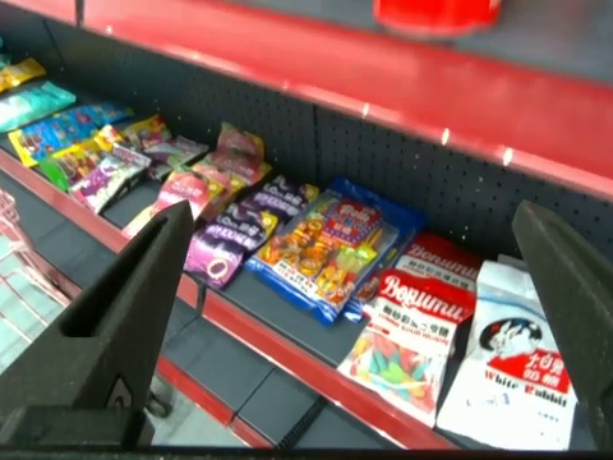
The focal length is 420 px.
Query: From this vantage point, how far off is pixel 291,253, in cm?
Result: Approximately 62.4 centimeters.
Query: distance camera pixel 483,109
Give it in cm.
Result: Approximately 18.8 centimeters.
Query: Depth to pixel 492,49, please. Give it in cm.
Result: Approximately 18.8 centimeters.
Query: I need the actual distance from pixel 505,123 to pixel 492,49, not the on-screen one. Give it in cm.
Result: Approximately 3.5 centimeters.
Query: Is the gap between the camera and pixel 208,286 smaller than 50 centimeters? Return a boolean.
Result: False
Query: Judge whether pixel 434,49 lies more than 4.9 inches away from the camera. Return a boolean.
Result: True
